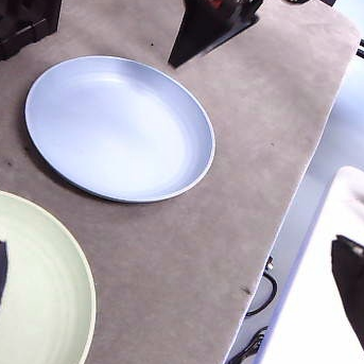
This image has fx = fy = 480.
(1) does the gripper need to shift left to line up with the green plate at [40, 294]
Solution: Yes.
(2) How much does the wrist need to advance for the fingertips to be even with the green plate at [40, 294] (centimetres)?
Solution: 20.2 centimetres.
